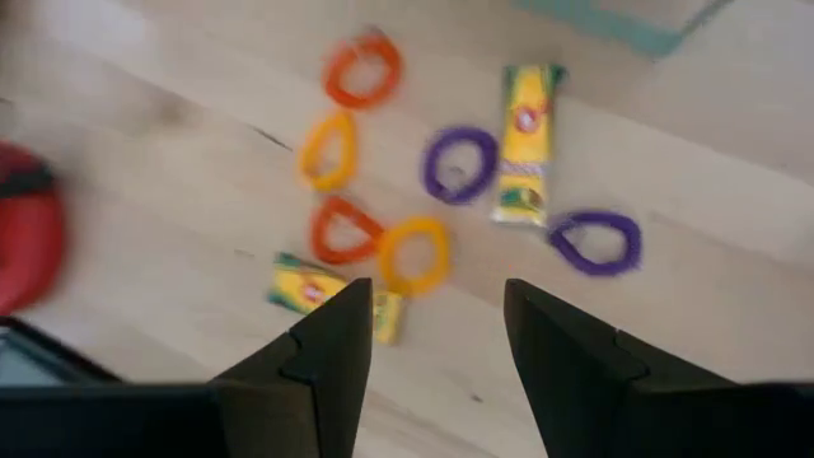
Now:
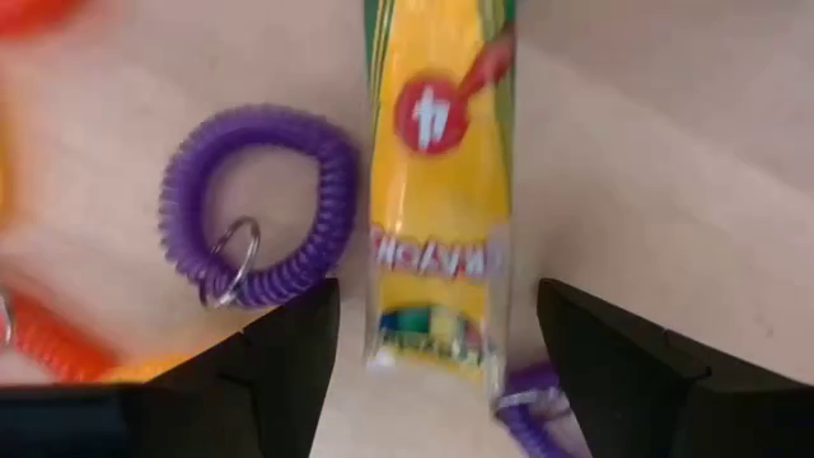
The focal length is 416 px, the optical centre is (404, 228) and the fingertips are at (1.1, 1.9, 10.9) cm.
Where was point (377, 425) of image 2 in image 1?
[496, 253]
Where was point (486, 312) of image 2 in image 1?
[542, 190]
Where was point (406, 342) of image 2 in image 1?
[509, 204]
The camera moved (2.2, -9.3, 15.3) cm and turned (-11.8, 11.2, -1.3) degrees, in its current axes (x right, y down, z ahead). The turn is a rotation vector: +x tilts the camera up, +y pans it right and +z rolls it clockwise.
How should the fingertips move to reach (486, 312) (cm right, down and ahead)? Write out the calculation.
Same point in image 1: (542, 190)
Lens distortion: small
Without the rotation = (542, 190) rotated by (11.8, -11.2, 1.3) degrees = (461, 106)
Parallax in y = 106 - 312 = -206 px
Pixels from centre = 106 - 228 = -122 px
Depth = (focal length * move down - pixels from centre * move ahead) / parallax = (416 * (-9.3) - (-122) * 15.3) / (-206) = (-3868.8 - (-1866.6)) / (-206) = -2002.2 / (-206) = 9.7 cm
Right of the camera = (x - centre x) * depth / focal length = (486 - 404) * 9.7 / 416 = 1.9 cm
Down from the camera = (y - centre y) * depth / focal length = (312 - 228) * 9.7 / 416 = 2.0 cm
Offset = (right, down, depth) - fingertips = (1.9, 2.0, 9.7) - (1.1, 1.9, 10.9) = (0.8, 0.1, -1.2) cm
Between the fingers? yes
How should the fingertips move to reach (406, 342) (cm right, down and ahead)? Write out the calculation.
Same point in image 1: (509, 204)
Lens distortion: small
Without the rotation = (509, 204) rotated by (11.8, -11.2, 1.3) degrees = (429, 119)
Parallax in y = 119 - 342 = -223 px
Pixels from centre = 119 - 228 = -109 px
Depth = (focal length * move down - pixels from centre * move ahead) / parallax = (416 * (-9.3) - (-109) * 15.3) / (-223) = (-3868.8 - (-1667.7)) / (-223) = -2201.1 / (-223) = 9.9 cm
Right of the camera = (x - centre x) * depth / focal length = (406 - 404) * 9.9 / 416 = 0.0 cm
Down from the camera = (y - centre y) * depth / focal length = (342 - 228) * 9.9 / 416 = 2.7 cm
Offset = (right, down, depth) - fingertips = (0.0, 2.7, 9.9) - (1.1, 1.9, 10.9) = (-1.1, 0.8, -1.0) cm
Between the fingers? yes
